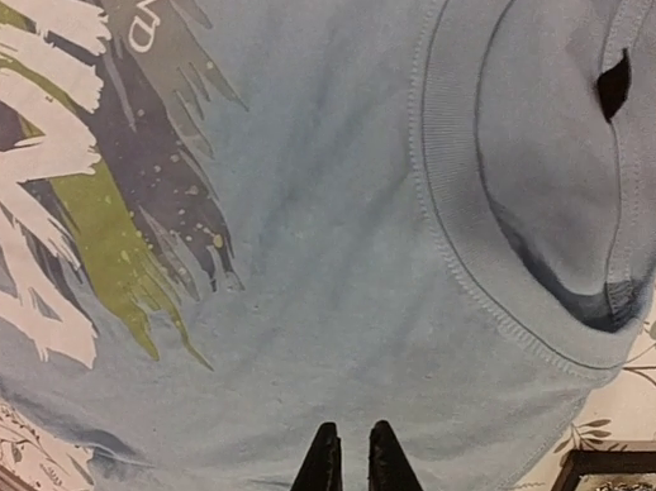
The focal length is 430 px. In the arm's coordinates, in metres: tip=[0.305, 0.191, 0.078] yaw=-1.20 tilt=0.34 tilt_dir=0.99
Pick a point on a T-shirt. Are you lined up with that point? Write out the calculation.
T-shirt: at (288, 175)
Going straight down, the gripper lands at: (387, 326)
Error right in the image ≈ -0.036 m
Error up in the image ≈ 0.056 m
Image right, in the arm's axes = (cos(yaw), sin(yaw)) = (cos(-1.20), sin(-1.20)) = (0.362, -0.932)
Image up, in the arm's axes = (-sin(yaw), cos(yaw)) = (0.932, 0.362)
Move = error right × image right + error up × image up = -0.036 × (0.362, -0.932) + 0.056 × (0.932, 0.362) = (0.039, 0.054) m
New position = tip + move = (0.305, 0.191) + (0.039, 0.054) = (0.344, 0.245) m
Distance to move = √(0.039² + 0.054²) = 0.067 m
Lined up (within 0.02 m)? 0.067 ≥ 0.02, so no
